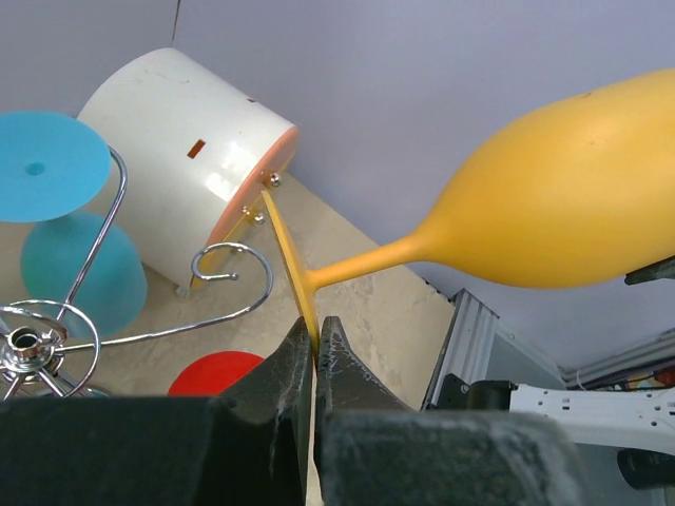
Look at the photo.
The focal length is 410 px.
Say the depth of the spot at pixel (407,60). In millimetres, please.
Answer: 613 millimetres
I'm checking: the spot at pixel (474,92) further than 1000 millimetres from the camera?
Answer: No
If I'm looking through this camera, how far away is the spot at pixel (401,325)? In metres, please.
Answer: 0.731 metres
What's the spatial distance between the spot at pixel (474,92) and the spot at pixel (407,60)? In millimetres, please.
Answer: 110 millimetres
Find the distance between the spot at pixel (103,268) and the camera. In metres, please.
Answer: 0.288 metres
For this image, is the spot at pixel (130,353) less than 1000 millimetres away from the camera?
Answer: Yes
